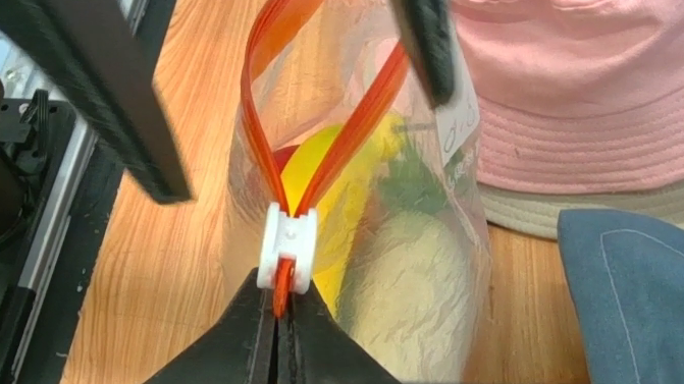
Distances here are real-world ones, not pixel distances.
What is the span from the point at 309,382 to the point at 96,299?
0.36 metres

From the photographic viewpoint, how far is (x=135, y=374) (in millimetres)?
380

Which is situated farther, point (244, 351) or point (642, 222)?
point (642, 222)

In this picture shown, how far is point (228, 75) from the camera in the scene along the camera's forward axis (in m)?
0.50

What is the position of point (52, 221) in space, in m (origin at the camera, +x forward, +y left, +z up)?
(0.435, 0.200, -0.020)

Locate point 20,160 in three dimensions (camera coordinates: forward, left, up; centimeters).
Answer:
(45.0, 23.0, 2.3)

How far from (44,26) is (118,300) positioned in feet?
1.10

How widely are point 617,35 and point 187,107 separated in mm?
292

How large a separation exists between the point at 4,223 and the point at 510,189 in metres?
0.32

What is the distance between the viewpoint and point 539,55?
356 mm

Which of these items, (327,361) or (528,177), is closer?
(327,361)

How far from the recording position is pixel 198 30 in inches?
20.73

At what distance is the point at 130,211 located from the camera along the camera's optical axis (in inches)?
17.25

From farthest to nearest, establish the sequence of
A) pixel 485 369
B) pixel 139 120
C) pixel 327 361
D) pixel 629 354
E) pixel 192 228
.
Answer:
pixel 192 228 > pixel 485 369 > pixel 629 354 > pixel 139 120 > pixel 327 361

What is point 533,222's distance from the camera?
41.5cm

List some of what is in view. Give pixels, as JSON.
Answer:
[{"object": "zipper", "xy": [344, 136]}]

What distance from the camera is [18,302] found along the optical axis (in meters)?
0.40

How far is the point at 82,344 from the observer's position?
1.279 ft
